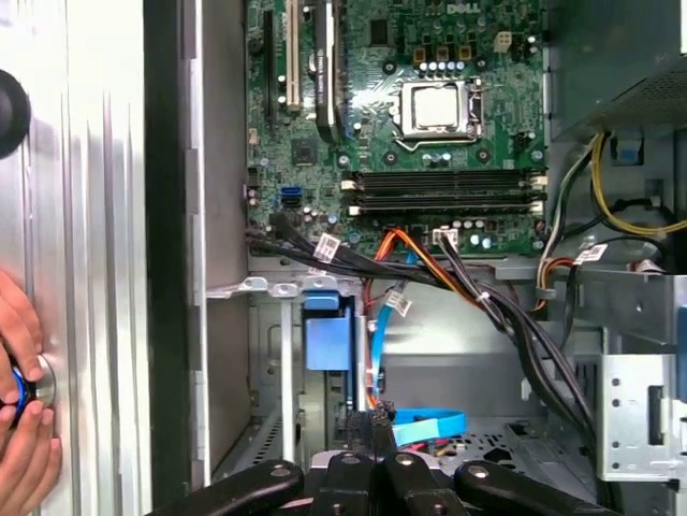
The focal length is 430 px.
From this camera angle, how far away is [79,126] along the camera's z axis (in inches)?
15.13

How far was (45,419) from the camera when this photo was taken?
0.373 m

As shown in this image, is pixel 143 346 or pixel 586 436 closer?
pixel 586 436

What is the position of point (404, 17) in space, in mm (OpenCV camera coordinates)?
(50, -202, 347)

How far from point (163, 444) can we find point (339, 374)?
9.1 centimetres

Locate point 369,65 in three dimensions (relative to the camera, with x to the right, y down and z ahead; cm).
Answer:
(2.2, -16.3, 35.0)

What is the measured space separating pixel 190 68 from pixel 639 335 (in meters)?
0.269

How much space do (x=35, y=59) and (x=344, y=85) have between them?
29.0cm

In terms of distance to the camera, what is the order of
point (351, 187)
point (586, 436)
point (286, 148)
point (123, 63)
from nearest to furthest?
point (586, 436), point (351, 187), point (286, 148), point (123, 63)

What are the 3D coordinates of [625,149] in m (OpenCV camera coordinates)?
(0.232, -0.093, 0.347)

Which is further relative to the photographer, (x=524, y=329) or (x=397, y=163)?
(x=397, y=163)

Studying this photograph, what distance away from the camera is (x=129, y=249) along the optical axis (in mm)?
383

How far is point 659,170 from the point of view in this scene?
34.5 centimetres

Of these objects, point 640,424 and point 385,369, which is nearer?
point 640,424

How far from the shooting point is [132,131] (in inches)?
15.03

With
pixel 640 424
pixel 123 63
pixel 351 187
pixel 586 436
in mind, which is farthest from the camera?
pixel 123 63

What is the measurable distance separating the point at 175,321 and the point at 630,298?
0.785 feet

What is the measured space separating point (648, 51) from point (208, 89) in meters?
0.252

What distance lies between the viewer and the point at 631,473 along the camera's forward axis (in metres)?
0.200

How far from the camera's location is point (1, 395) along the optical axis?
0.345 metres

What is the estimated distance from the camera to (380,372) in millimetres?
332

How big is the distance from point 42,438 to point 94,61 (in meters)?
0.339

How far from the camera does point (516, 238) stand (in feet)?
1.131
